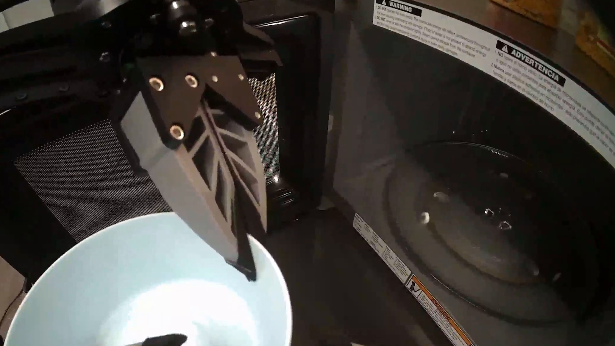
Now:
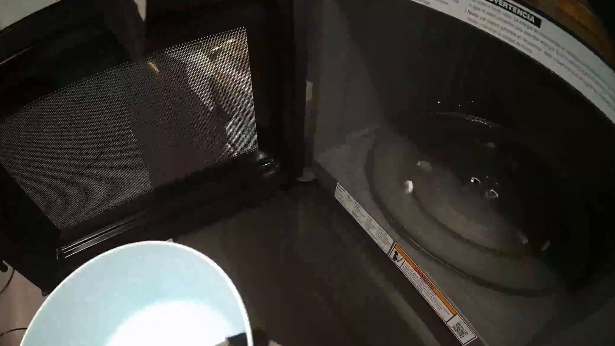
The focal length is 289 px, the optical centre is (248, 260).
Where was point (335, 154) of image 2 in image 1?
[354, 183]
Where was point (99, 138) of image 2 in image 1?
[130, 168]
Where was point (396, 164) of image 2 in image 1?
[413, 195]
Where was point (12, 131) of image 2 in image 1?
[46, 159]
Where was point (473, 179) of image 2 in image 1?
[487, 211]
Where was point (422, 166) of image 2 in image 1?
[438, 197]
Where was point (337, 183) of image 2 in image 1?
[355, 212]
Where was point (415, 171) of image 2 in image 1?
[432, 201]
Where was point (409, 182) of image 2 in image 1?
[426, 214]
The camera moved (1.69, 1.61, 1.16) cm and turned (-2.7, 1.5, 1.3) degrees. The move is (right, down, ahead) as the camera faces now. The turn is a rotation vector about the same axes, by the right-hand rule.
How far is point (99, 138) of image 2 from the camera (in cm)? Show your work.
Same point in image 1: (130, 168)
Lens distortion: too large to triangulate
Estimated depth ≈ 28.3 cm
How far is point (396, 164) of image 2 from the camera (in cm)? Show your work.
Same point in image 1: (413, 195)
Lens distortion: too large to triangulate
Estimated depth ≈ 38.4 cm
